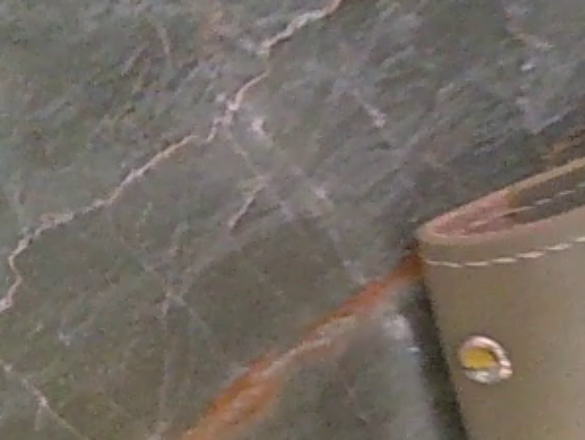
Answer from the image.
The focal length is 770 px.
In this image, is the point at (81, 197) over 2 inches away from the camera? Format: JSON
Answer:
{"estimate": true}
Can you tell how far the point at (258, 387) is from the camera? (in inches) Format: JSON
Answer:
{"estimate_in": 3.8}
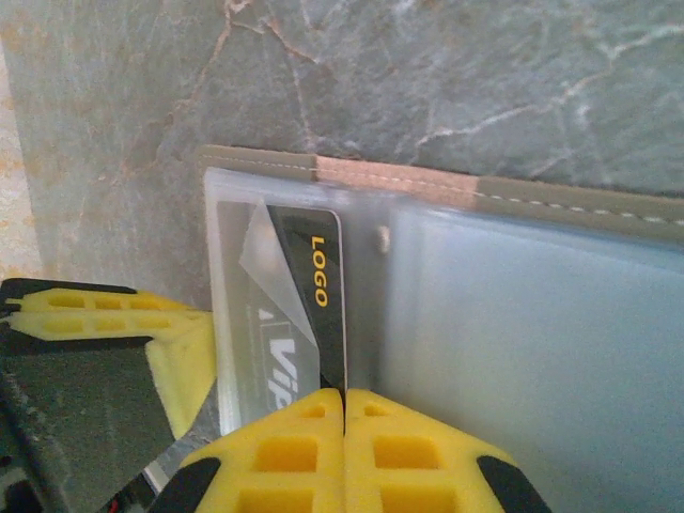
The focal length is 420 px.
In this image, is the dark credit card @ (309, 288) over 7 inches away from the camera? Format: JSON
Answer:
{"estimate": false}
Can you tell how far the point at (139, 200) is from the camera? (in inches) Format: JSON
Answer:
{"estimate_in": 8.1}
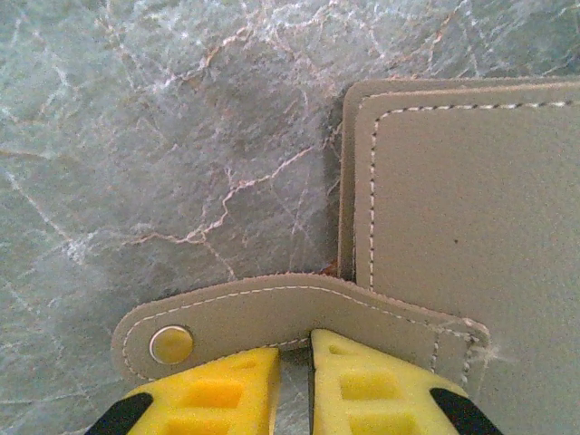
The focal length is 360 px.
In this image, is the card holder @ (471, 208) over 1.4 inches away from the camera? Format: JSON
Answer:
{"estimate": true}
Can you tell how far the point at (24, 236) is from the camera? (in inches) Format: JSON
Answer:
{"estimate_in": 2.9}
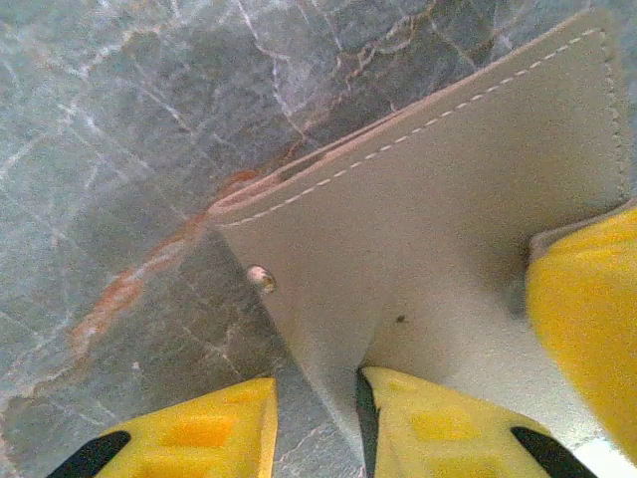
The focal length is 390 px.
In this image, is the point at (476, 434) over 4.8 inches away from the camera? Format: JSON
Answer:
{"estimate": false}
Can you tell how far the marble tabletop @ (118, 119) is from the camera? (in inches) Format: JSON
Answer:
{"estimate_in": 2.7}
